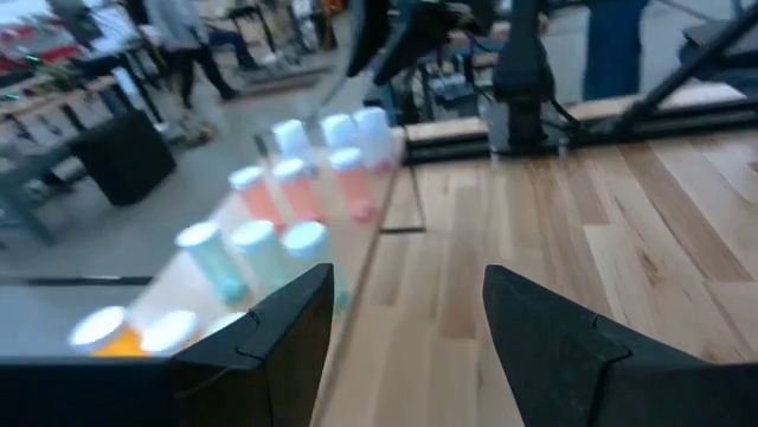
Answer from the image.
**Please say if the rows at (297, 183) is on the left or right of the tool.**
left

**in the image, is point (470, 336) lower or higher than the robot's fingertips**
lower

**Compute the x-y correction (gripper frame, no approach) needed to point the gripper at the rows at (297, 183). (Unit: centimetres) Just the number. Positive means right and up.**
-8.3, -3.1

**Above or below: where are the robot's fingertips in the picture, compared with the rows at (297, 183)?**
below

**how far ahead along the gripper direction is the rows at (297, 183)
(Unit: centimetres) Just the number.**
22.6

